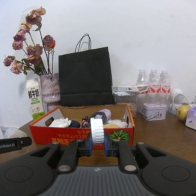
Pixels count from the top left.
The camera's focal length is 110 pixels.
What's the depth of the white ribbed cap located at (96, 129) in this frame? No need to be exact.
126 millimetres
Quick one: depth of point (149, 129)? No need to be exact.
374 millimetres
Which is closer to where the photo was taken from, point (102, 35) or the brown wooden tabletop located at (165, 140)?
The brown wooden tabletop located at (165, 140)
